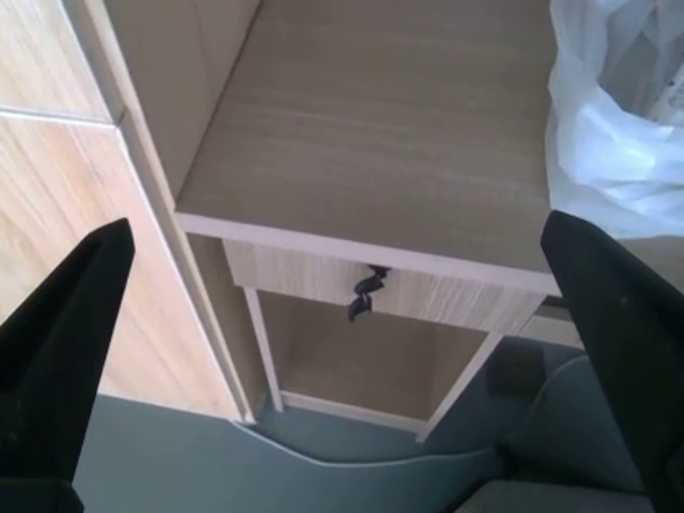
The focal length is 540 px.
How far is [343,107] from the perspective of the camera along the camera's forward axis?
1.687ft

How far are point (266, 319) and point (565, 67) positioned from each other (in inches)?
17.68

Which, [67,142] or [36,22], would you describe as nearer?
[36,22]

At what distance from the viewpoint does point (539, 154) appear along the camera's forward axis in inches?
19.46

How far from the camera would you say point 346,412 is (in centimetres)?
104.1

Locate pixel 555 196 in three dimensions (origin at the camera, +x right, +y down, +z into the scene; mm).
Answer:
(169, -47, 445)

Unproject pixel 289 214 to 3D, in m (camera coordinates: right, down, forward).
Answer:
(-0.044, -0.034, 0.445)

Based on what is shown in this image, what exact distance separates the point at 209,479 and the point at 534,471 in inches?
24.30

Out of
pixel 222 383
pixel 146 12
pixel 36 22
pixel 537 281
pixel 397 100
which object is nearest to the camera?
pixel 36 22

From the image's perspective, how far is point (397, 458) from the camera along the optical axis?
1050 mm

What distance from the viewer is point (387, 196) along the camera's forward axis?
46.1 cm

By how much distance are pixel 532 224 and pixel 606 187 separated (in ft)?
0.21

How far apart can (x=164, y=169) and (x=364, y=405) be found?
691mm

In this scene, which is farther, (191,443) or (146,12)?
(191,443)

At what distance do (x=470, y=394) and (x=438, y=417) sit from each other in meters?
0.24

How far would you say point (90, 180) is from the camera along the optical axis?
0.39 metres

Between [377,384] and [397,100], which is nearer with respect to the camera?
[397,100]

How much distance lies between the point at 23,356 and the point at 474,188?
0.42 meters

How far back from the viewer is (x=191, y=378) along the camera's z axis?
2.619 ft

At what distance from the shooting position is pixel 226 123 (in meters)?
0.50

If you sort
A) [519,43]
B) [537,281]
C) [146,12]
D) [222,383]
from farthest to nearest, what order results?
[222,383] > [519,43] > [537,281] > [146,12]

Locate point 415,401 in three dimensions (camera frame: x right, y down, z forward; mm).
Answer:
(131, 263, 988)

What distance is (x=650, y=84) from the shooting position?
0.54m
